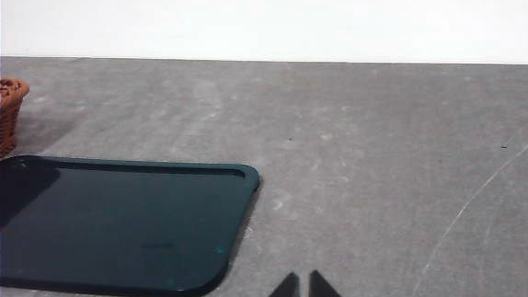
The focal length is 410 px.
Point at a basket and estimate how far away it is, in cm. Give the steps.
Location: (13, 88)
Opposite edges: (14, 79), (14, 148)
Size in pixels = 148 − 79 = 69 px
True size ≈ 7.5 cm
Depth = focal length × true size / size in pixels = 410 × 7.5 / 69 = 44.6 cm
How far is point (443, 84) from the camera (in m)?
0.598
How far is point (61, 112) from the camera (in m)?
0.542
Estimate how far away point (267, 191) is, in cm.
37.5
